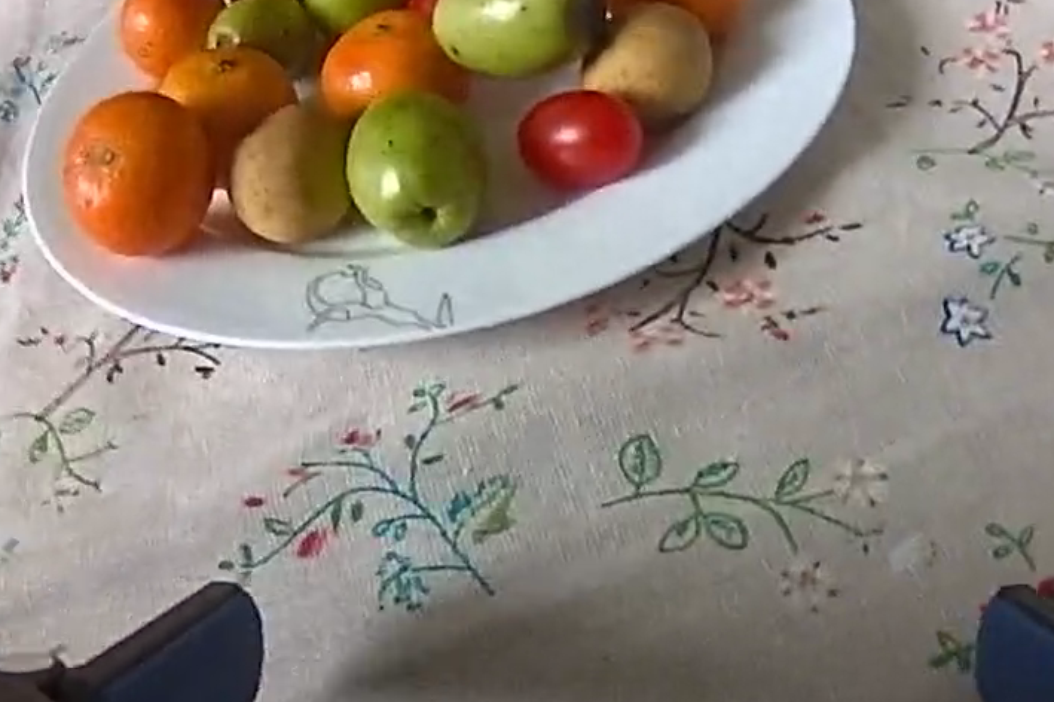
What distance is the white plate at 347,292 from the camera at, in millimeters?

204

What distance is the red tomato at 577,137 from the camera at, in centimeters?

21.7

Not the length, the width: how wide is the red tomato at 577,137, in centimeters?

2.5

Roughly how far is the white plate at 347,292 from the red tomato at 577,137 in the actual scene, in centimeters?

5.5

